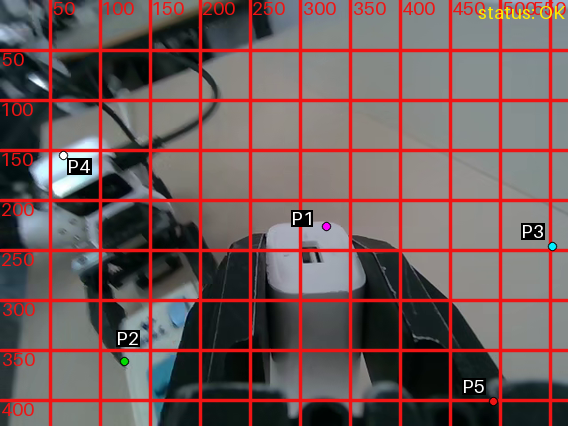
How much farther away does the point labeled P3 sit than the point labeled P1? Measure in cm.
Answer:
15.0 centimeters
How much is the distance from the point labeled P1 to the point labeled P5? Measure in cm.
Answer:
5.4 centimeters
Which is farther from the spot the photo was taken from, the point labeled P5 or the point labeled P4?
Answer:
The point labeled P4
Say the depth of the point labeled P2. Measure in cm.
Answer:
21.0 centimeters
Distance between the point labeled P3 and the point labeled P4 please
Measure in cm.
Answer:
33.2 centimeters
